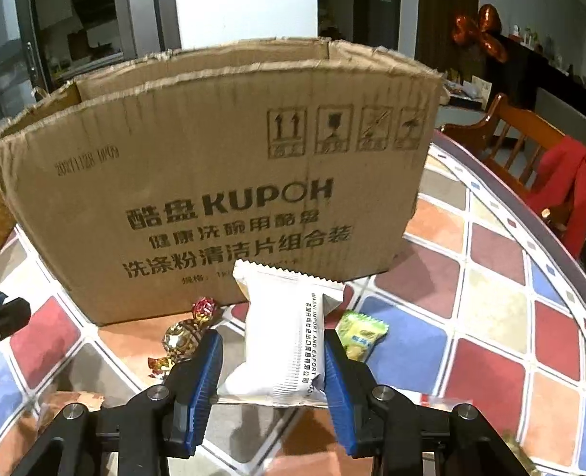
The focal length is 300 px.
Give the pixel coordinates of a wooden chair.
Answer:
(523, 138)

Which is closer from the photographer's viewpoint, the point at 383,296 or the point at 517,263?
the point at 383,296

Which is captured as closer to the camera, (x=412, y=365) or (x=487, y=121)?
(x=412, y=365)

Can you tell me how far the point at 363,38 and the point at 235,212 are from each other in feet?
11.364

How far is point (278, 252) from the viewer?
172 mm

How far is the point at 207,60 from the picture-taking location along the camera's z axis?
8.06 inches

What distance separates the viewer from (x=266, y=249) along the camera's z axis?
16.7 cm

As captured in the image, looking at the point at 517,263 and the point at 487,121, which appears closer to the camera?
the point at 517,263

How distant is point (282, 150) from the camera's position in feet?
0.414

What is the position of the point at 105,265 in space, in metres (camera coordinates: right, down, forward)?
(-0.104, 0.014, 0.141)

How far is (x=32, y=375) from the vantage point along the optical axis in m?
0.139

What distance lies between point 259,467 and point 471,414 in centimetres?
11.4

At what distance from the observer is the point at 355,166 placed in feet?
0.468

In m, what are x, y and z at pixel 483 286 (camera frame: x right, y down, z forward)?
(0.163, 0.038, 0.213)

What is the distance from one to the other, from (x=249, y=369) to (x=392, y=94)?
0.129 metres

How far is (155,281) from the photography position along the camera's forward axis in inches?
6.30

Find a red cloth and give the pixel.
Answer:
[574, 185]

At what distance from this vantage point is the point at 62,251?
0.124 metres

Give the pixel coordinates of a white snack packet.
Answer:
(284, 335)

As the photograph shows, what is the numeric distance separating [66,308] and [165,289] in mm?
113
